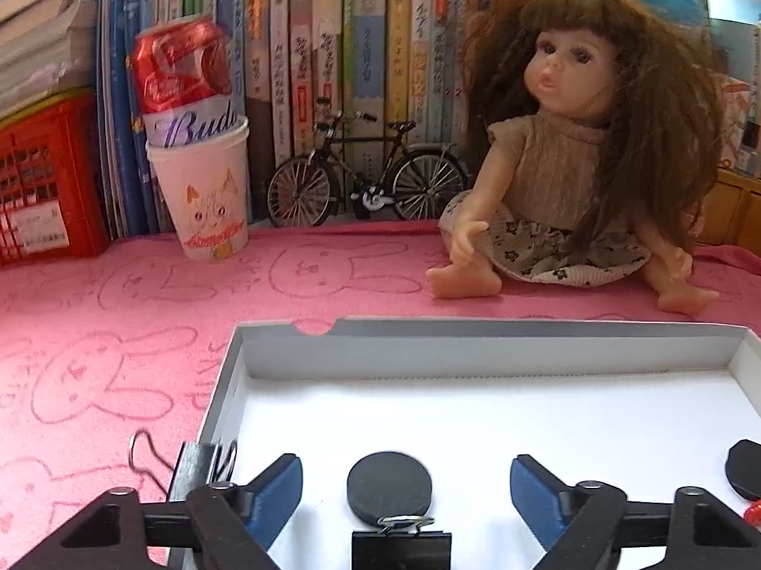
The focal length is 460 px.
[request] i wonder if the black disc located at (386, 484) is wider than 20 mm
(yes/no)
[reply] yes
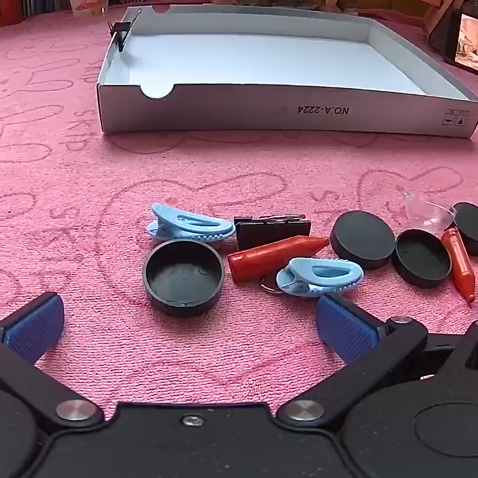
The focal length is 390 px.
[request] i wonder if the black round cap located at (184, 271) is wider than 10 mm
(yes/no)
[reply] yes
